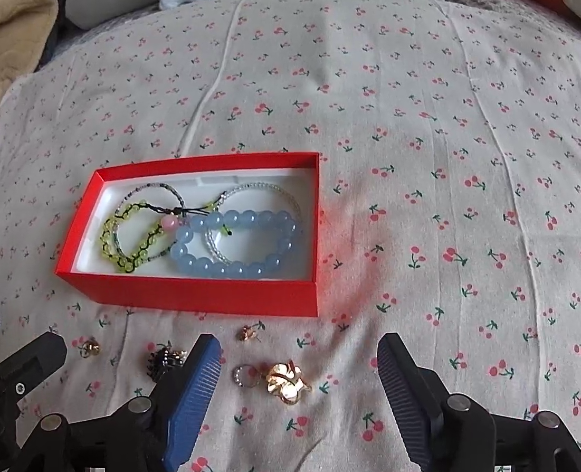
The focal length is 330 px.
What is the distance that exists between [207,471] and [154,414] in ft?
0.439

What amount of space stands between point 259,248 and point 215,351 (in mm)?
98

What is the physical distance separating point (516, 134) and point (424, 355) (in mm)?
247

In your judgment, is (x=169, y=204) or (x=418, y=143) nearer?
(x=169, y=204)

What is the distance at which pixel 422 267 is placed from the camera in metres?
0.211

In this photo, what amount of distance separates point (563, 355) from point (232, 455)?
0.237 m

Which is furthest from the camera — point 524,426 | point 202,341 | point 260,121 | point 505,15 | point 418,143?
point 505,15

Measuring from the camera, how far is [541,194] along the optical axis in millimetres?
222

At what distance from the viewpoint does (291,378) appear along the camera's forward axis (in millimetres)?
185

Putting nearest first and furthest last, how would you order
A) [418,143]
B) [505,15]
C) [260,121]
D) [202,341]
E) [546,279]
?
[202,341]
[546,279]
[418,143]
[260,121]
[505,15]

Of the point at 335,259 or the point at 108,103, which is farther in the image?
the point at 108,103

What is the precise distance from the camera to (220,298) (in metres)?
0.191

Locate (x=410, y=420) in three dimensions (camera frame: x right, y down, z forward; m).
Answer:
(0.033, 0.050, 0.074)

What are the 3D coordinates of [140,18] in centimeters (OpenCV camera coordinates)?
(-26.5, -38.4, 43.0)

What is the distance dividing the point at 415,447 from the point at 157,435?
67 millimetres

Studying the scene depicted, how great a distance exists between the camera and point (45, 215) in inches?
11.40

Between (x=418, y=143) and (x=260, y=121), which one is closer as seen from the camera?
(x=418, y=143)

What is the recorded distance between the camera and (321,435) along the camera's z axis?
16.6 centimetres

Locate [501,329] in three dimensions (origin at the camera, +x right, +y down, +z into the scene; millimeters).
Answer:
(142, 61, 179)

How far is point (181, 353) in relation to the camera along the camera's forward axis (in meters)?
0.206

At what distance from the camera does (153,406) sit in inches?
2.84

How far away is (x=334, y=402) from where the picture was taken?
0.581 ft

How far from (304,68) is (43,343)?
0.350 metres
